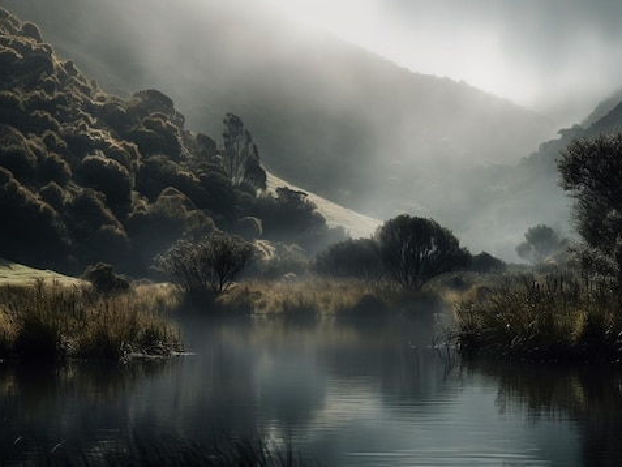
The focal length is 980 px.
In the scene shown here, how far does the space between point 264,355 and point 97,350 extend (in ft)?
23.0

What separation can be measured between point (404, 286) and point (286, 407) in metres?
51.1

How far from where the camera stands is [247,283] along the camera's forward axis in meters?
68.8

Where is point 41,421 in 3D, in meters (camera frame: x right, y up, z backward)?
(-4.71, -3.29, -17.26)

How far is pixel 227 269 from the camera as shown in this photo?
66173 millimetres

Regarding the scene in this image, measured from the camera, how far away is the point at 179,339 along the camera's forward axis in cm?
3315

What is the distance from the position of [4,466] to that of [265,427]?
17.2 feet

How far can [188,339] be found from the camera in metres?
39.9

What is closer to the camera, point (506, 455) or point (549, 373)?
point (506, 455)

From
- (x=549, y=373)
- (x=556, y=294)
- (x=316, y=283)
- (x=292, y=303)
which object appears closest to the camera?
(x=549, y=373)

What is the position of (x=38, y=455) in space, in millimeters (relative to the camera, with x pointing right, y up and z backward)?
(-3769, -3076, -13679)

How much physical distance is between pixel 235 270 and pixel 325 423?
160ft

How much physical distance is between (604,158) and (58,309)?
1273 inches

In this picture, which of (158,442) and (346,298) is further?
(346,298)

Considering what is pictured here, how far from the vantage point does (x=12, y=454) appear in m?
13.9

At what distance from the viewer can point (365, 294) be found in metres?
63.0

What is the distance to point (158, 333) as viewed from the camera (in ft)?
102

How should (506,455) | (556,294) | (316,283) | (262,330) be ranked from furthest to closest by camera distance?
(316,283) → (262,330) → (556,294) → (506,455)

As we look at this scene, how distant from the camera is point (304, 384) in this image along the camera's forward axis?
2430 centimetres

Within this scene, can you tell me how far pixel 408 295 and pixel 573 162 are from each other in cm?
1562

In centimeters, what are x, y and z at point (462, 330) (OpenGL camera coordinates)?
(494, -317, -3204)

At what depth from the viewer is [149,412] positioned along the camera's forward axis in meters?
18.6
